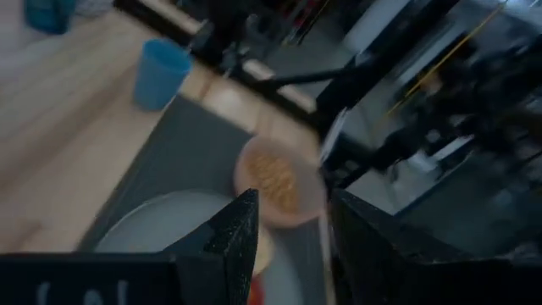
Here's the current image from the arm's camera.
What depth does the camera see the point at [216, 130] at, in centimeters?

55.7

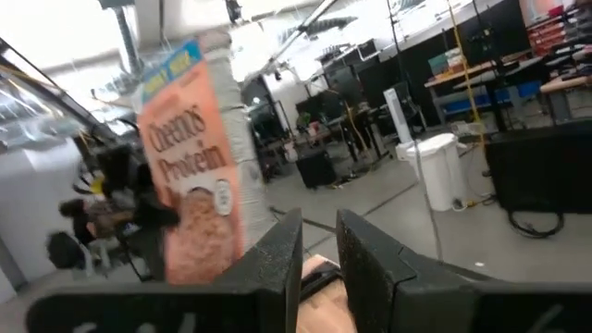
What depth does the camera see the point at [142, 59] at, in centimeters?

406.4

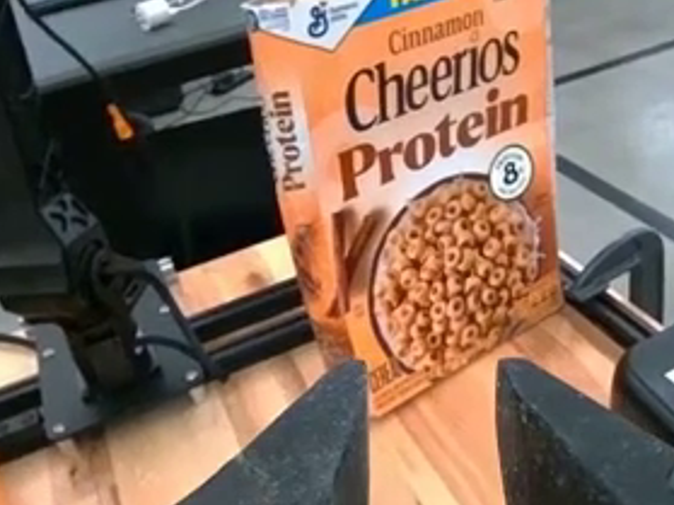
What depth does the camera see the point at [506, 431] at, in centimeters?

9.9

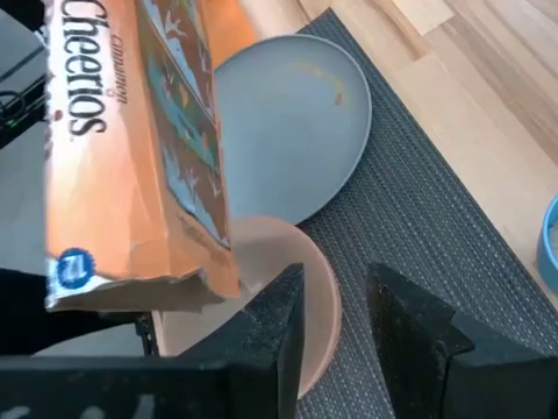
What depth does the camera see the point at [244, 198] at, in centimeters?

44.2

